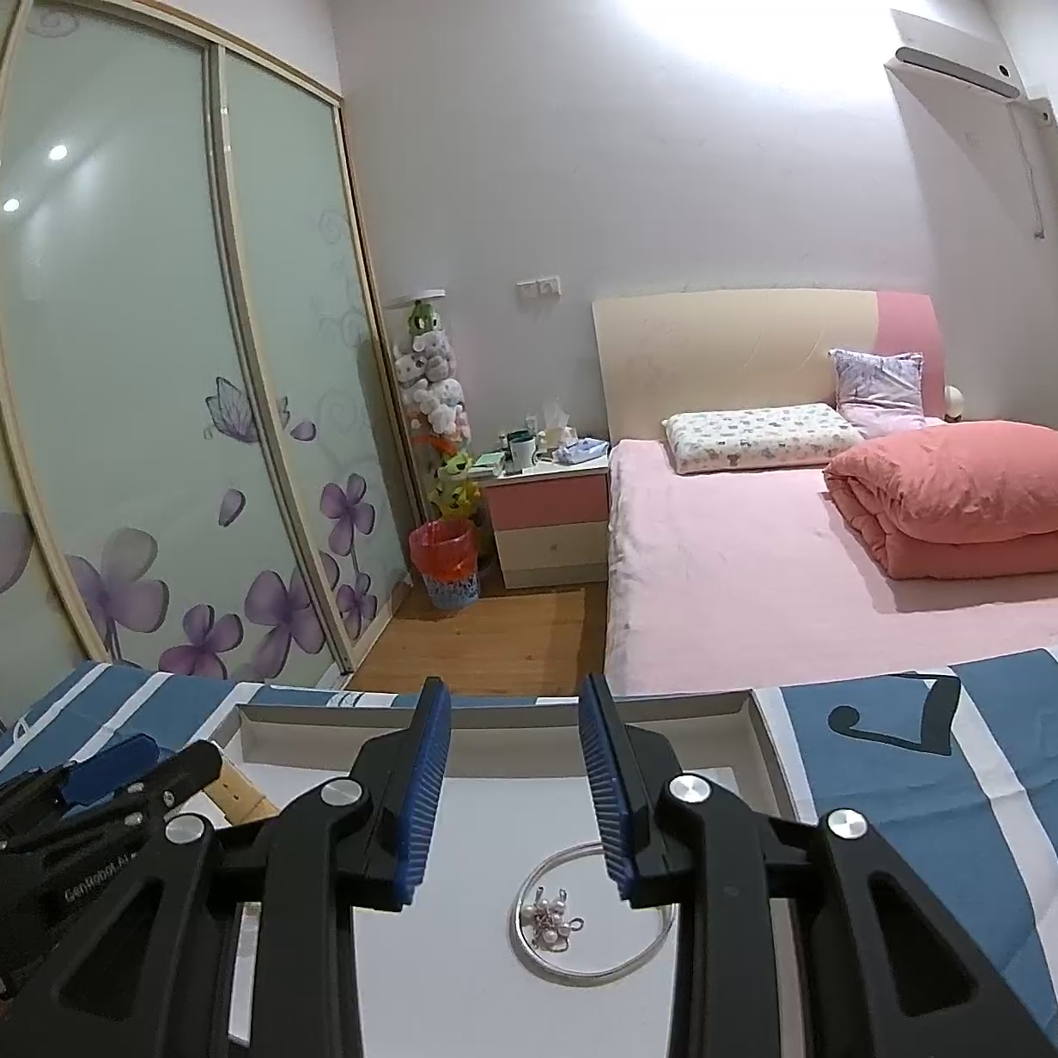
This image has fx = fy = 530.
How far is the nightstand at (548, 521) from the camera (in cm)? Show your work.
Physical size ≈ 46.4 cm
Edges: (543, 462), (555, 585)
Apparent size = sqrt((555 - 543)^2 + (585 - 462)^2) = 124 px
Distance from the camera = focal length * physical size / apparent size = 530 * 46.4 / 124 = 198.3 cm
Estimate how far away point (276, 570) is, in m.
1.42
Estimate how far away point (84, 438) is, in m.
0.79
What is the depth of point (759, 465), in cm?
150.9
